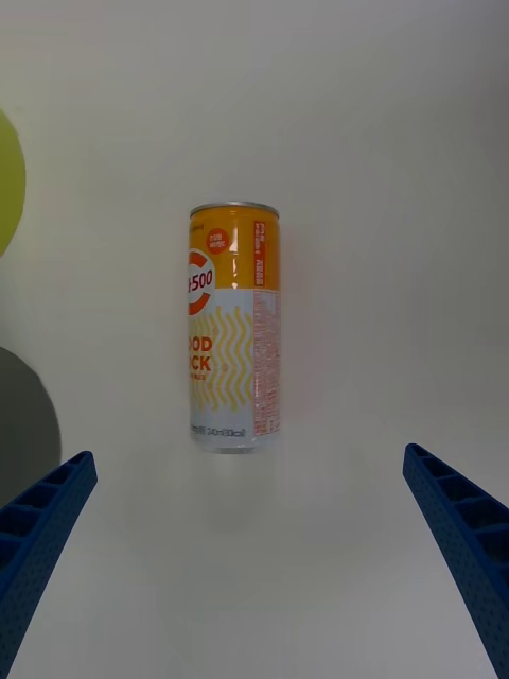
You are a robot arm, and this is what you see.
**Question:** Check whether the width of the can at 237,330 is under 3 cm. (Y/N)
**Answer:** N

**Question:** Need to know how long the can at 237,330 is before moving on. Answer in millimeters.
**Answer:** I'd guess 132 mm.

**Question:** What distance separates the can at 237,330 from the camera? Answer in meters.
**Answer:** Maybe 0.218 m.

